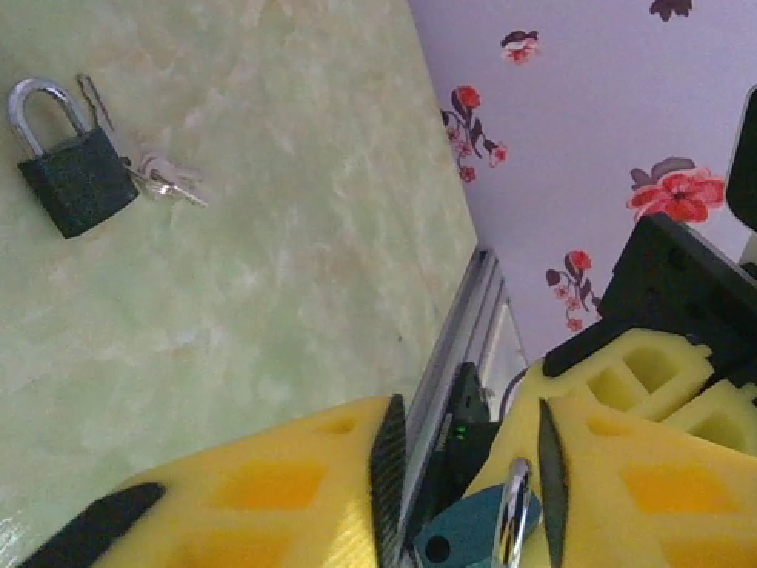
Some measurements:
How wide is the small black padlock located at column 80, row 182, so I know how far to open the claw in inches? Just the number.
1.2
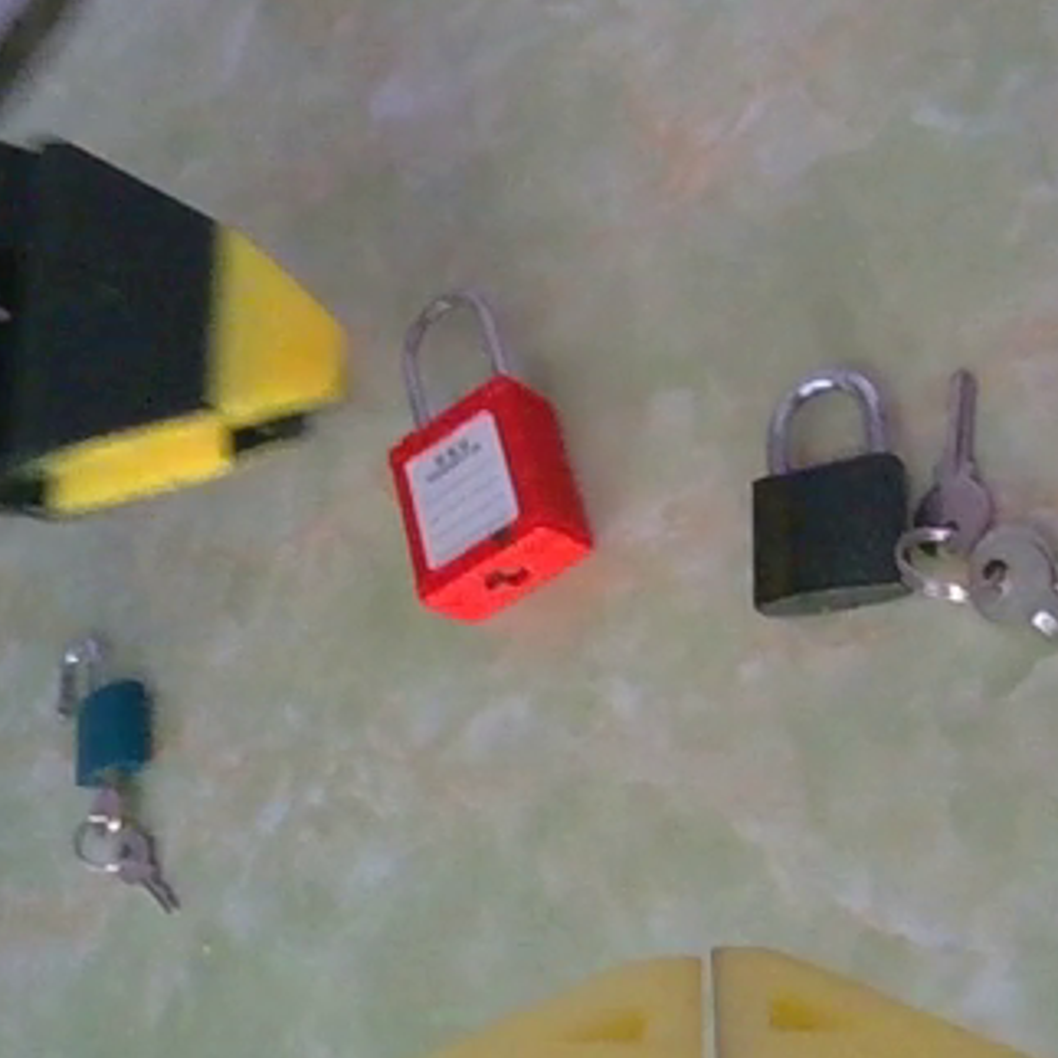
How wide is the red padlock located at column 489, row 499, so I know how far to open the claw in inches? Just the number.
1.6
